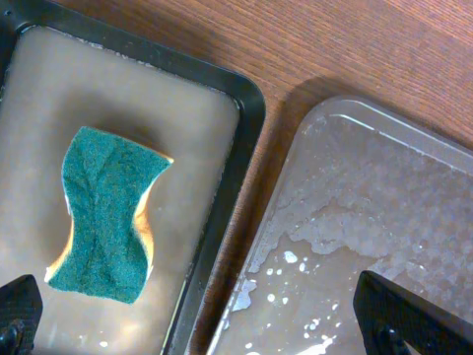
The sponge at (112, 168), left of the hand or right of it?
Left.
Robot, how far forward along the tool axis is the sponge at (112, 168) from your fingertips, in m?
0.129 m.
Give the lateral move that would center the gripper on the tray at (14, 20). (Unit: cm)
Left 12.2 cm.
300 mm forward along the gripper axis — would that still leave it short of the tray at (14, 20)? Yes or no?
No.
